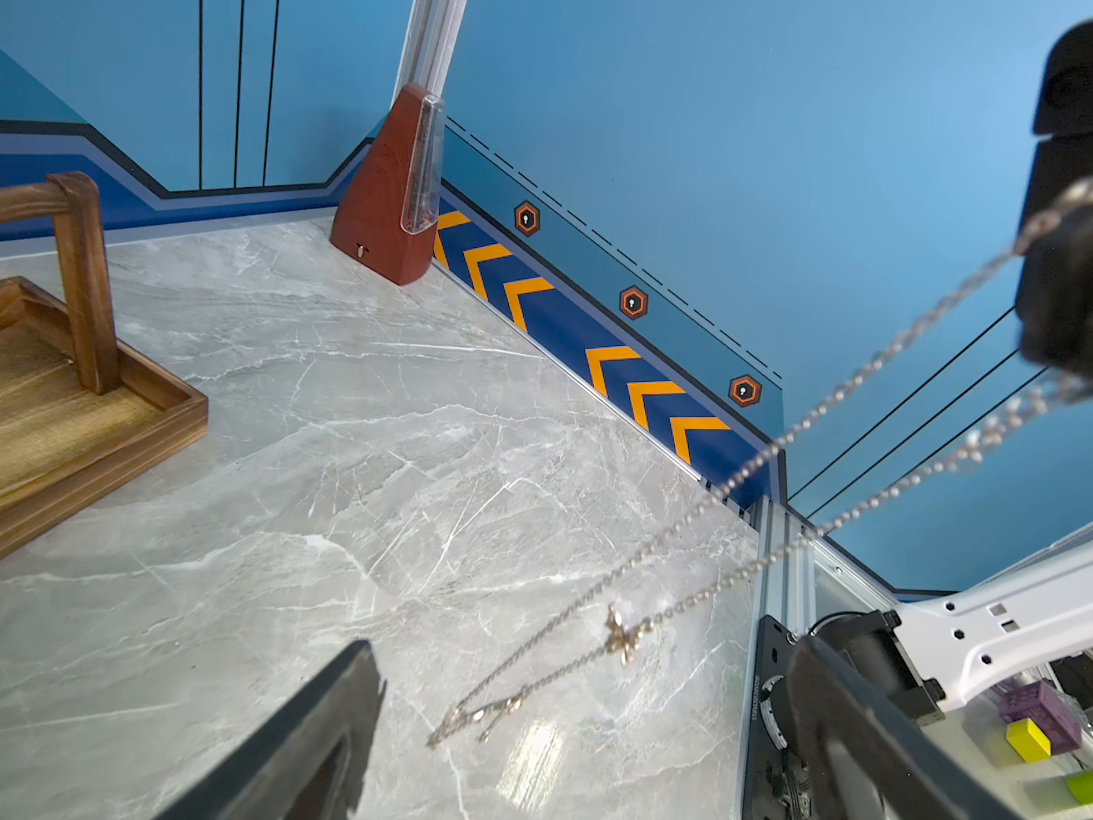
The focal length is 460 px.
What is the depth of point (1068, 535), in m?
0.558
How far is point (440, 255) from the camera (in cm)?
75.7
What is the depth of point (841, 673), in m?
0.082
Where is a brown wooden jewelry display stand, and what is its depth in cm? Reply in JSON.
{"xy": [66, 414], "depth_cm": 31.0}
